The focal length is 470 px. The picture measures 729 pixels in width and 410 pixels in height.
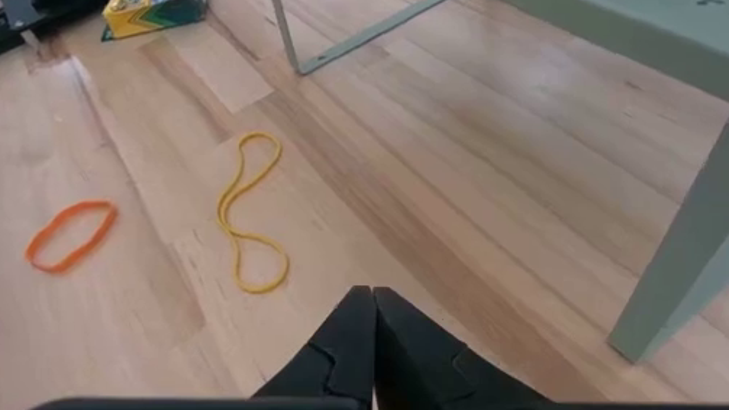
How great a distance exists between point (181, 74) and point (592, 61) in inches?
13.59

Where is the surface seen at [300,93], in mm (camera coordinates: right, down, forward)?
(-53, -91, 386)

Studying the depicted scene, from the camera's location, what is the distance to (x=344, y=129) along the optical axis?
1.151ft

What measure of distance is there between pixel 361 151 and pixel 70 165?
241mm

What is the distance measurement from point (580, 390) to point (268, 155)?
9.61 inches

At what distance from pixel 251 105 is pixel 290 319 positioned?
0.662ft

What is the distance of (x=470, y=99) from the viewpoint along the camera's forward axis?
353 mm

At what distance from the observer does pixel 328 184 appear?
0.318 m

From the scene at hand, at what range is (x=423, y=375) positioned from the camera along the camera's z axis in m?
0.065

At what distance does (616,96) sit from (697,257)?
20.7cm

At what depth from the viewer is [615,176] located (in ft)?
0.956

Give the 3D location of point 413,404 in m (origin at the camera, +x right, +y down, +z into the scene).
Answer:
(0.007, 0.029, 0.068)

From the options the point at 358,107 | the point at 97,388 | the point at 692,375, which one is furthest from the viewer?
the point at 358,107

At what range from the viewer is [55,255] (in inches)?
12.16

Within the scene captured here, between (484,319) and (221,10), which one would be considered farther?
(221,10)

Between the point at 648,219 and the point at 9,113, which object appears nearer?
the point at 648,219

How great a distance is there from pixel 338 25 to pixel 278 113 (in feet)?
0.416

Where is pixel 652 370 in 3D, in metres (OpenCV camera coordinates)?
(0.131, 0.076, 0.218)

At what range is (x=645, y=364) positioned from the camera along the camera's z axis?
0.220 meters

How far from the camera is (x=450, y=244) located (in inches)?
10.83

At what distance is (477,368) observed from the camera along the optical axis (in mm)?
67

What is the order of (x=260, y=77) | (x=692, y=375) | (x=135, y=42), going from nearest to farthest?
(x=692, y=375) → (x=260, y=77) → (x=135, y=42)

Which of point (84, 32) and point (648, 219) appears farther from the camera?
point (84, 32)
